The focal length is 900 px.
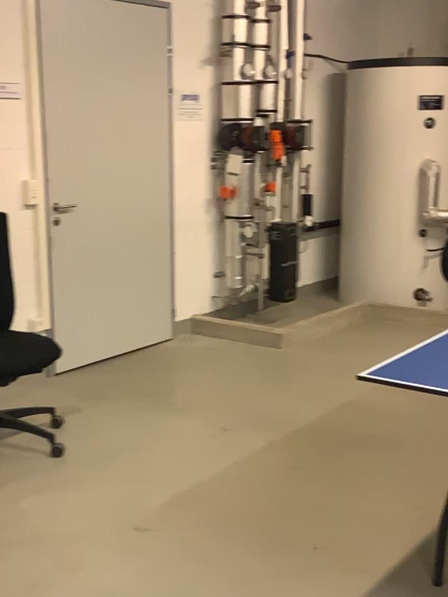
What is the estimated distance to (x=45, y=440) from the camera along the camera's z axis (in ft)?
13.5

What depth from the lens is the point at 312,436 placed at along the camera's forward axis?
14.4ft

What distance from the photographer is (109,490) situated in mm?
3727

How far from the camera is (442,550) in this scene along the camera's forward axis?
3.09 m

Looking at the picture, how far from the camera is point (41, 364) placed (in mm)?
4008

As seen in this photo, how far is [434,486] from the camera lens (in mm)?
3811

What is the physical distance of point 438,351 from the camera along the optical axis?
9.99 ft

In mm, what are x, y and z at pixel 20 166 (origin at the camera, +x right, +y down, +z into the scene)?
(-1125, -731, 4972)

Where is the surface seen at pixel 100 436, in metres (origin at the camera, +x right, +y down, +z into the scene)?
(-0.60, 0.68, 4.38)

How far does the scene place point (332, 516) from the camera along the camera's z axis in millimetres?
3512

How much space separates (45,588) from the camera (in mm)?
2940
